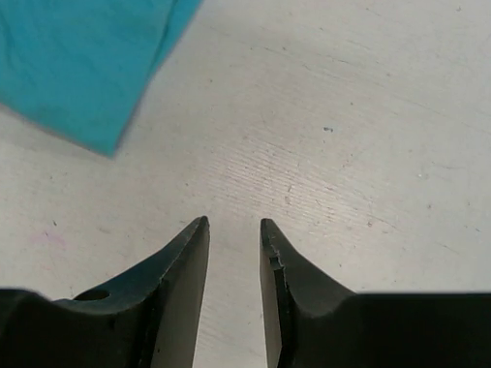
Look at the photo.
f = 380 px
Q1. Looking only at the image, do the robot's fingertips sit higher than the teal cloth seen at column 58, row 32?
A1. No.

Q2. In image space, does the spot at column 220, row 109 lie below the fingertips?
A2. No.

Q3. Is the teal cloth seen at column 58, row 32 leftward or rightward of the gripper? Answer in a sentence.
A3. The lateral correction needed for the teal cloth seen at column 58, row 32 is to the left.

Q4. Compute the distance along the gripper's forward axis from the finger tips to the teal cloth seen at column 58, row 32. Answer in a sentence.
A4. Along the gripper's pointing direction, the teal cloth seen at column 58, row 32 lies ahead of the fingertips by 183 millimeters.

